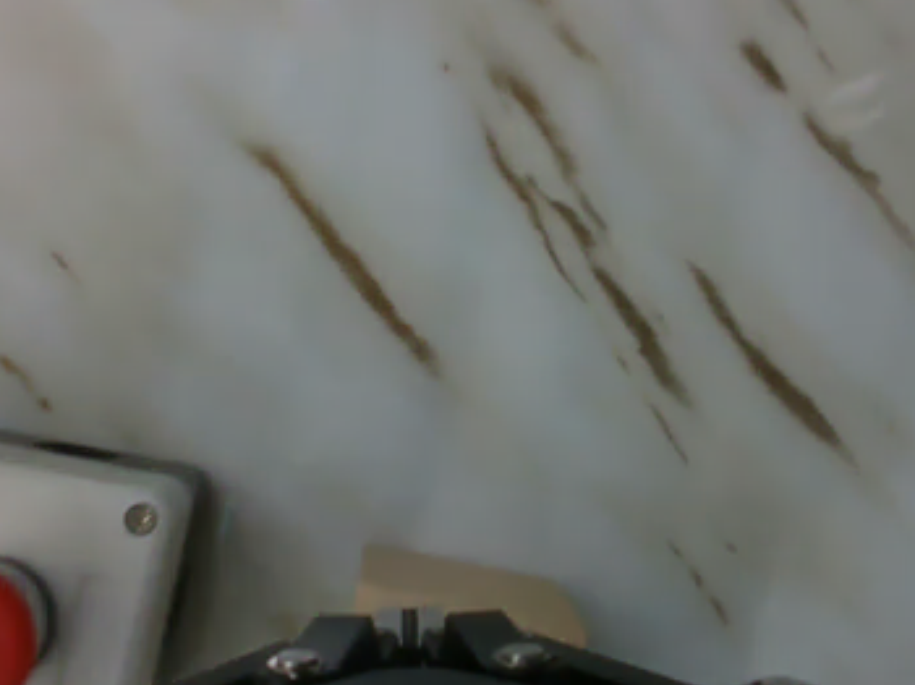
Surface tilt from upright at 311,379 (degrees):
90
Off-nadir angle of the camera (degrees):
4
